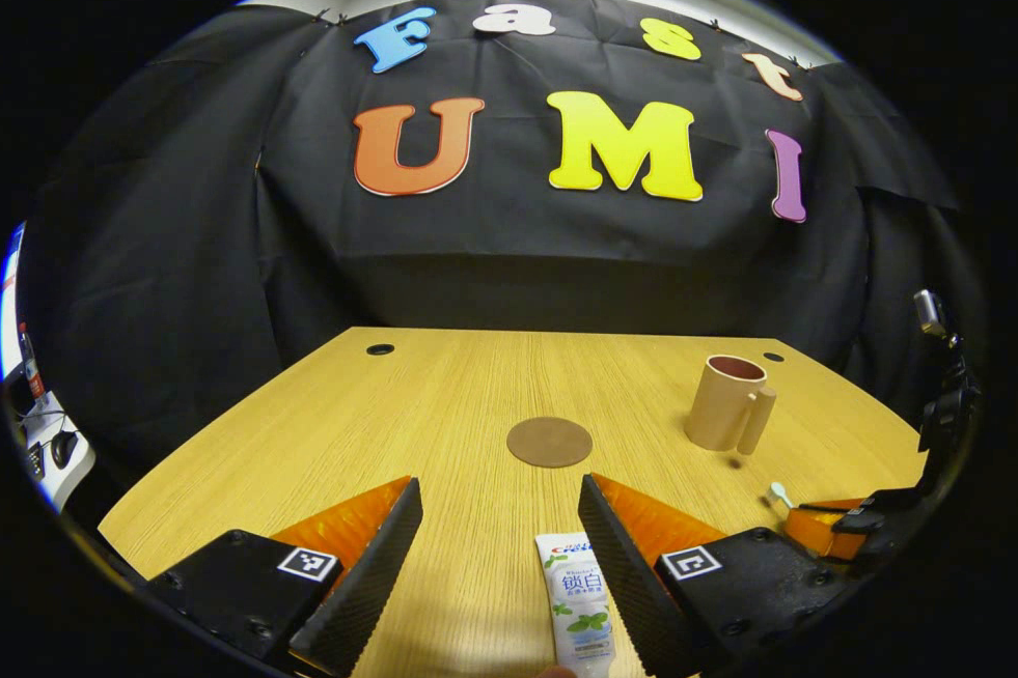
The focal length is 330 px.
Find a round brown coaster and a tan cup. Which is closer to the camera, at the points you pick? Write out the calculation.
Round brown coaster: at (548, 443), depth ≈ 31.8 cm
Tan cup: at (733, 399), depth ≈ 26.5 cm
Depths: 26.5 < 31.8
Answer: tan cup
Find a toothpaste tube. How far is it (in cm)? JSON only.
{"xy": [576, 588], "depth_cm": 15.0}
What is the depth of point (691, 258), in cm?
61.4
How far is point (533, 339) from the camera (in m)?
0.632
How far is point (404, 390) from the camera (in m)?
0.421
